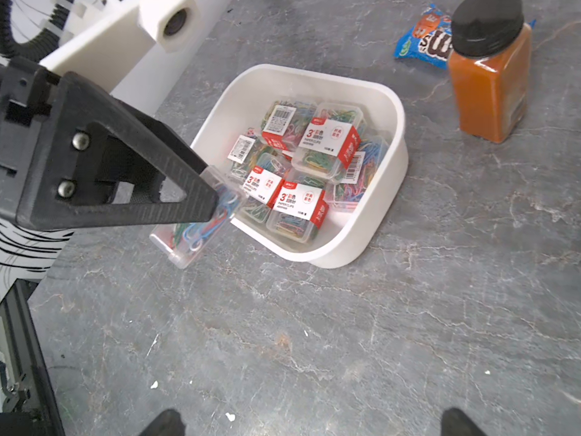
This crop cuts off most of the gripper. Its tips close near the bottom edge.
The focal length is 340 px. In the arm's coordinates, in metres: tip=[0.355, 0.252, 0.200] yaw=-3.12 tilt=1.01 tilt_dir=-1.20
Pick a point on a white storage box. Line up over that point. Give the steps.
White storage box: at (268, 82)
Going straight down, the gripper lands at: (439, 413)
Offset right in the picture: about -0.134 m
Offset up in the picture: about 0.321 m
Picture right, in the arm's axes = (cos(yaw), sin(yaw)) = (cos(-3.12), sin(-3.12)) = (-1.000, -0.022)
Picture up, in the arm's axes = (-sin(yaw), cos(yaw)) = (0.022, -1.000)
Move = offset right * picture right + offset up * picture up = -0.134 * (-1.000, -0.022) + 0.321 * (0.022, -1.000) = (0.141, -0.318) m
Target = tip + move = (0.355, 0.252) + (0.141, -0.318) = (0.496, -0.066) m
Distance to move = sqrt(0.141^2 + (-0.318)^2) = 0.348 m
Lined up already (within 0.02 m)? 0.348 >= 0.02, so no
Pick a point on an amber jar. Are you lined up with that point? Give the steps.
Amber jar: at (489, 60)
Going straight down, the gripper lands at: (439, 413)
Offset right in the picture: about 0.078 m
Offset up in the picture: about 0.197 m
Picture right, in the arm's axes = (cos(yaw), sin(yaw)) = (cos(-3.12), sin(-3.12)) = (-1.000, -0.022)
Picture up, in the arm's axes = (-sin(yaw), cos(yaw)) = (0.022, -1.000)
Move = offset right * picture right + offset up * picture up = 0.078 * (-1.000, -0.022) + 0.197 * (0.022, -1.000) = (-0.074, -0.199) m
Target = tip + move = (0.355, 0.252) + (-0.074, -0.199) = (0.281, 0.053) m
Distance to move = sqrt((-0.074)^2 + (-0.199)^2) = 0.212 m
Lined up (within 0.02 m)? 0.212 >= 0.02, so no
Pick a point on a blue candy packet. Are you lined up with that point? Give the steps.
Blue candy packet: at (424, 43)
Going straight down, the gripper lands at: (439, 413)
Offset right in the picture: about 0.037 m, after correcting for the viewing angle (in raw pixels, the point is left of the landing spot)
Offset up in the picture: about 0.315 m
Picture right, in the arm's axes = (cos(yaw), sin(yaw)) = (cos(-3.12), sin(-3.12)) = (-1.000, -0.022)
Picture up, in the arm's axes = (-sin(yaw), cos(yaw)) = (0.022, -1.000)
Move = offset right * picture right + offset up * picture up = 0.037 * (-1.000, -0.022) + 0.315 * (0.022, -1.000) = (-0.030, -0.316) m
Target = tip + move = (0.355, 0.252) + (-0.030, -0.316) = (0.325, -0.064) m
Distance to move = sqrt((-0.030)^2 + (-0.316)^2) = 0.317 m
Lined up (within 0.02 m)? 0.317 >= 0.02, so no
